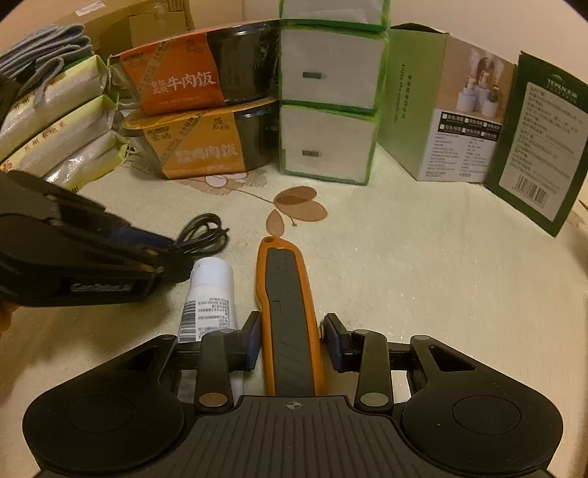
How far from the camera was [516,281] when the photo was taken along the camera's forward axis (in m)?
0.18

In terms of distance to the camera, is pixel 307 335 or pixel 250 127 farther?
pixel 250 127

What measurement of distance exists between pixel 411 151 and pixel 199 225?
0.833 ft

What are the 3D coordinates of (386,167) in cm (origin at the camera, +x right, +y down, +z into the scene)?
(11.6, -11.0, 31.8)

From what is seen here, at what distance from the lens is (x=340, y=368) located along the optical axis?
9.6 centimetres

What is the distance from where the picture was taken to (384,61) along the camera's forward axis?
0.624 ft

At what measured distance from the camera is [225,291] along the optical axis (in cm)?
15.4

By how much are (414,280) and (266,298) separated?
0.11 meters

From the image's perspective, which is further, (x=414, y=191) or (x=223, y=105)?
(x=414, y=191)

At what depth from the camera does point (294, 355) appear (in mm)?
118

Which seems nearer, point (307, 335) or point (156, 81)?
point (307, 335)

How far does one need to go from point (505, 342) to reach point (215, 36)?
331mm

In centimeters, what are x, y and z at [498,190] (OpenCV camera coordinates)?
(27.5, -8.7, 28.5)

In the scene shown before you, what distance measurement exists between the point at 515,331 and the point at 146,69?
1.306 feet

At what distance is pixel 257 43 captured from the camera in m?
0.20

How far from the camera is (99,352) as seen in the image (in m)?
0.14

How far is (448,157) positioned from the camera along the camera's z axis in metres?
0.28

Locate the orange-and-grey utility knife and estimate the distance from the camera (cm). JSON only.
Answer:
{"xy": [290, 313], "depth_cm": 13.3}

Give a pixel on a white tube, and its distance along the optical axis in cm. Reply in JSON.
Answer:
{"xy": [210, 298], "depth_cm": 14.8}
